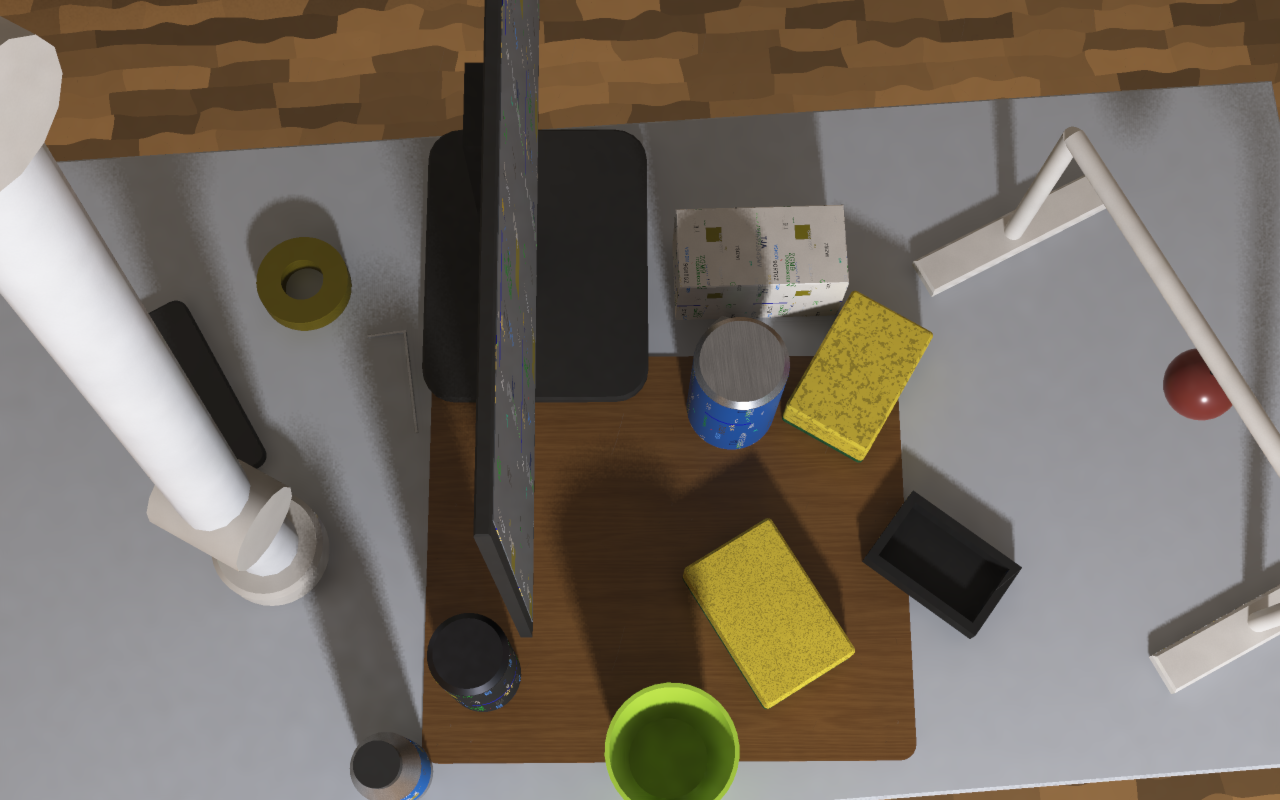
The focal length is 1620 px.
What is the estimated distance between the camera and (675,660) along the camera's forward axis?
1.165 m

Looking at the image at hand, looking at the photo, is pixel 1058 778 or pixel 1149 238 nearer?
pixel 1149 238

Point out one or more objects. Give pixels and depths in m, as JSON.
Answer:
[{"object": "sponge", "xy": [767, 613], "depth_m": 1.143}, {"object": "ball", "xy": [1194, 388], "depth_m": 1.057}]

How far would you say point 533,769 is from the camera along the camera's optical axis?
1145 millimetres

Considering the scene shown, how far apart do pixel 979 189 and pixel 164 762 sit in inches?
29.35

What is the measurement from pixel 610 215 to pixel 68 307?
626mm

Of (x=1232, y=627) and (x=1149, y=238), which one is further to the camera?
(x=1232, y=627)

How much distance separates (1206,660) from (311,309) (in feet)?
2.307

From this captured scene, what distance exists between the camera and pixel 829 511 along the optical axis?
119.6 centimetres

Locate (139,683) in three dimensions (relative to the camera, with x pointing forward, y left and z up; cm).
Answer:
(115.8, 35.8, -20.3)

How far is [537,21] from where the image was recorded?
117.2 cm

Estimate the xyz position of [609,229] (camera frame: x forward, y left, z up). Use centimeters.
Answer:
(124.3, 2.3, 13.1)

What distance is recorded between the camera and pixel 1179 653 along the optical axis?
3.808 feet

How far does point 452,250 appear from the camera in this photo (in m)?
1.237

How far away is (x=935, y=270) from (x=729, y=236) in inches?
6.83

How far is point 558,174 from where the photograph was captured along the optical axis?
1.254 metres

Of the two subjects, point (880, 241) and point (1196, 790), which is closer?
point (880, 241)

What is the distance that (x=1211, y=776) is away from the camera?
2.000 m
